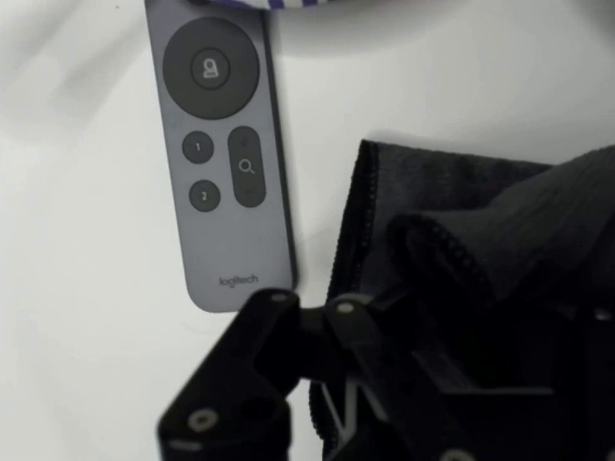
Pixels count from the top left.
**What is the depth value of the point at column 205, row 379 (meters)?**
0.097 meters.

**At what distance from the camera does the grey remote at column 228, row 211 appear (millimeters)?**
201 millimeters.

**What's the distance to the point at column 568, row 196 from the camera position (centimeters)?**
14.8 centimeters.

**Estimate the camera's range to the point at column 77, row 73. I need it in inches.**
8.2 inches.

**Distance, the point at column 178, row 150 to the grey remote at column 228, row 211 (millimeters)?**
33 millimeters.

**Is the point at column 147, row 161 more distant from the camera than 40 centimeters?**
No.

